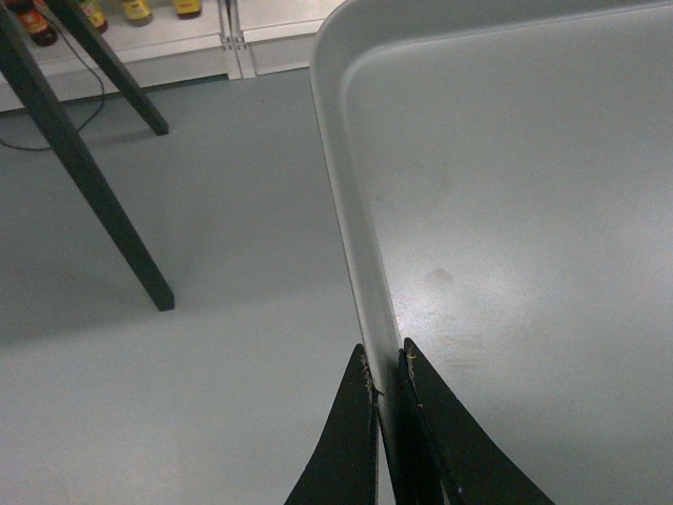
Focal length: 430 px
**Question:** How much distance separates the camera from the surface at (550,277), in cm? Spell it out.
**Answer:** eleven centimetres

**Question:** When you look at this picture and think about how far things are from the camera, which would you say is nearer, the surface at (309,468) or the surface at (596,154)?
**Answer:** the surface at (309,468)

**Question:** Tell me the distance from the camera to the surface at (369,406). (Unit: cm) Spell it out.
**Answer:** eight centimetres

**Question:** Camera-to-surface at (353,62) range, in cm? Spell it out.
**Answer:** fourteen centimetres

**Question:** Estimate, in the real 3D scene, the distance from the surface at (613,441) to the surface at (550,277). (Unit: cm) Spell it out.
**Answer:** four centimetres

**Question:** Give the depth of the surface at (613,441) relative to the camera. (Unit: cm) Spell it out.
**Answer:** ten centimetres

